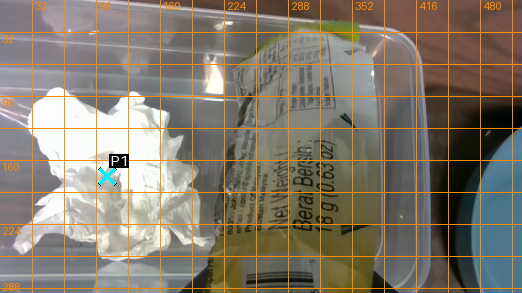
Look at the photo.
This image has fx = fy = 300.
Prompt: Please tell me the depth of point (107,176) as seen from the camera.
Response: It's about 17.8 centimetres away.

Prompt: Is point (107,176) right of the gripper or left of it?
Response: Looks like left.

